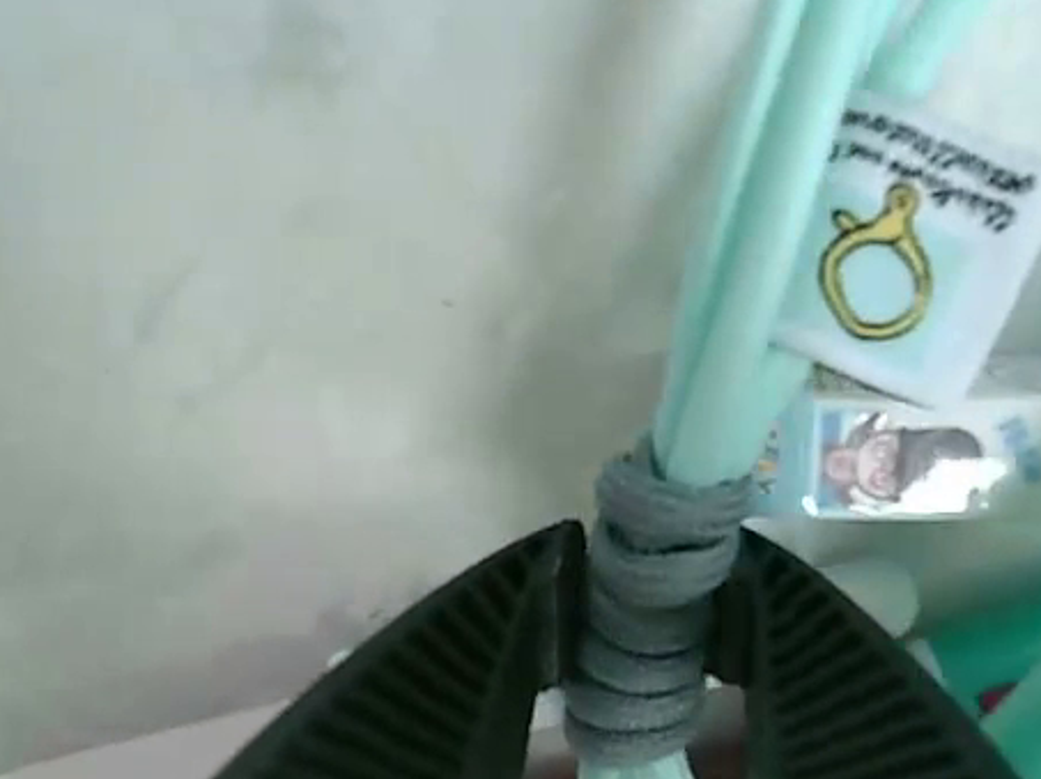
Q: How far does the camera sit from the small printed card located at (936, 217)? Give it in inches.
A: 4.4 inches
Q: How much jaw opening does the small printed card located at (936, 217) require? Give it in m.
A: 0.023 metres
